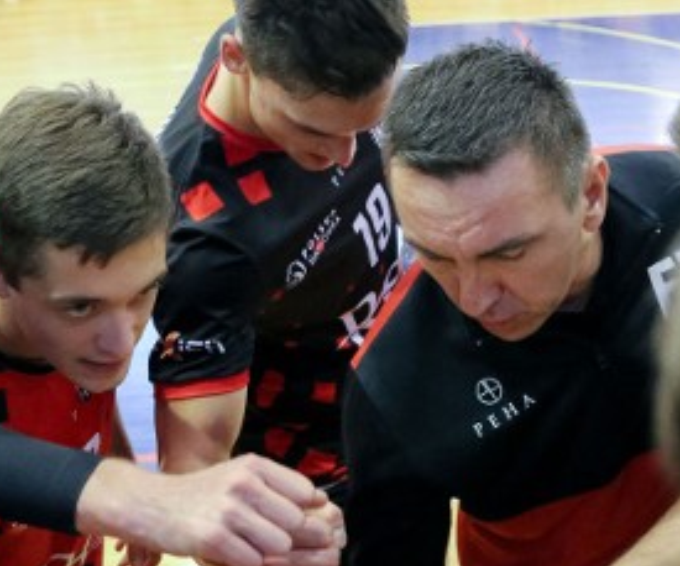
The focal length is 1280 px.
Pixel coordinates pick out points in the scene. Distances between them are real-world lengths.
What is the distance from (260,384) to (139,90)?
9062mm

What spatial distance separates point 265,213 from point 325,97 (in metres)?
0.45

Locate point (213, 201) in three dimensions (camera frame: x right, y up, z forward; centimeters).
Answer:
(-35, 22, 348)

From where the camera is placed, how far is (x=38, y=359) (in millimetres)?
2505

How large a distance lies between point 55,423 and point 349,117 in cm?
113

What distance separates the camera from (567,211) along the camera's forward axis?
2.50 m

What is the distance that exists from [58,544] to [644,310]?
51.7 inches

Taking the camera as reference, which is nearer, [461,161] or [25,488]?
[25,488]

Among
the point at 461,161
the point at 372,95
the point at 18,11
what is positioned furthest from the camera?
the point at 18,11

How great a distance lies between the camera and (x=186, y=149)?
355cm

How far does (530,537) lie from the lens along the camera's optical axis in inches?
111

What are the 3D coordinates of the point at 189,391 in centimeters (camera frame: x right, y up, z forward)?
(-40, -29, 332)

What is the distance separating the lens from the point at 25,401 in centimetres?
254

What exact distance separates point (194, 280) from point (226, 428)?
407 mm

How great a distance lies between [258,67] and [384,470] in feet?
3.75

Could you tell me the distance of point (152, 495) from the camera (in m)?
2.01

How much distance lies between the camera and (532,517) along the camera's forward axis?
2.77 metres

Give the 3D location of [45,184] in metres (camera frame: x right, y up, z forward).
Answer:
(-0.55, 0.18, 2.33)

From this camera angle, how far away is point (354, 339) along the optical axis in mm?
4043

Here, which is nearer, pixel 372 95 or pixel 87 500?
pixel 87 500

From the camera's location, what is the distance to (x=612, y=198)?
2800 millimetres

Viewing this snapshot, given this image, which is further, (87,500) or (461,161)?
(461,161)

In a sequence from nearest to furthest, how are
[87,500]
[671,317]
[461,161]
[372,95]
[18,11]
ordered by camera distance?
[671,317] < [87,500] < [461,161] < [372,95] < [18,11]
